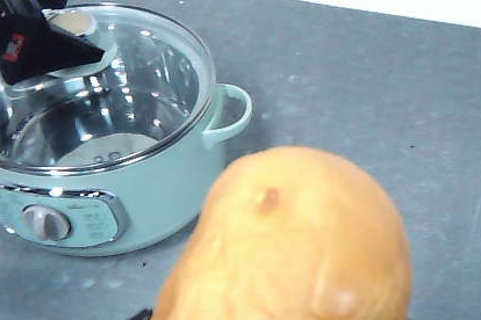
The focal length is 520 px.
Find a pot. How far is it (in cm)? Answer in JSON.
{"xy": [48, 152], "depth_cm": 58.1}
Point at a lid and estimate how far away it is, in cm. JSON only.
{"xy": [101, 115], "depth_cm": 60.3}
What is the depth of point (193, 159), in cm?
48.1
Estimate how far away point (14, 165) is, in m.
0.427
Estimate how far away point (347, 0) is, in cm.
83.7
